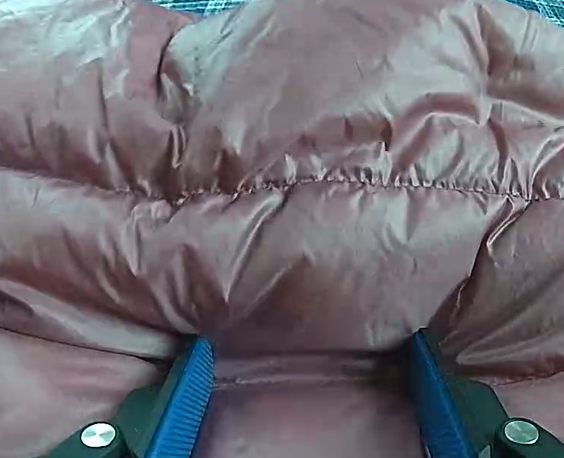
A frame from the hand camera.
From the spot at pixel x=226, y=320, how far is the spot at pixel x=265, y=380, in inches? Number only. 0.8
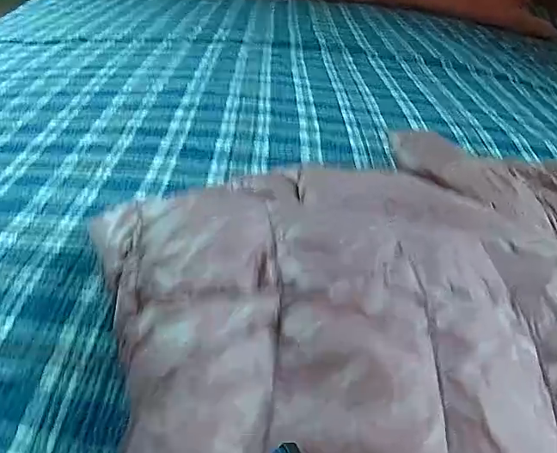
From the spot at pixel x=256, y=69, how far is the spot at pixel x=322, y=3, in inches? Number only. 23.2
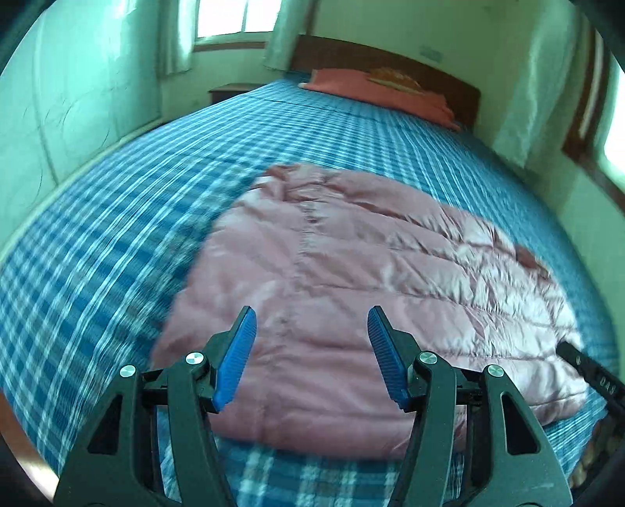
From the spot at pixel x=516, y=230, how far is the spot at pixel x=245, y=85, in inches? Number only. 76.7
